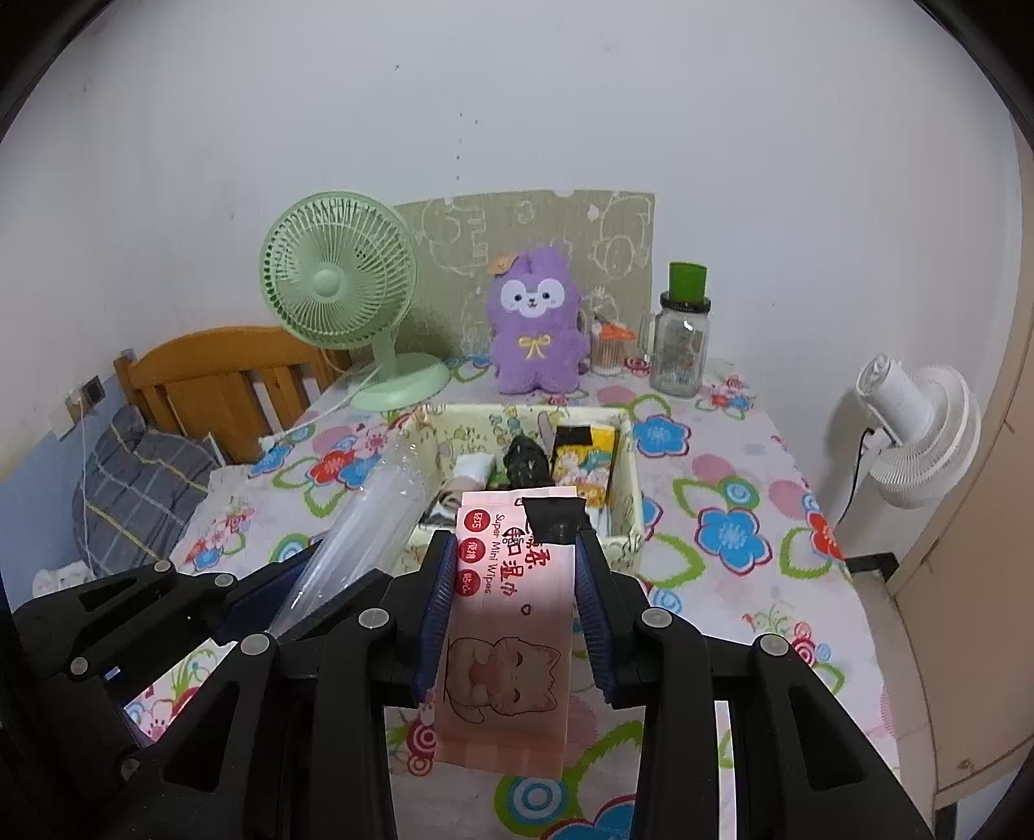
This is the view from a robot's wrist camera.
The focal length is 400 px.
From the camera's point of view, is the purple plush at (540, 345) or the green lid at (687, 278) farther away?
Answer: the purple plush
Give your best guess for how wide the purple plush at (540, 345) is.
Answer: 12.3 centimeters
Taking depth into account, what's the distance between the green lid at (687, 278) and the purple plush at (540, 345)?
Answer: 22.0 centimeters
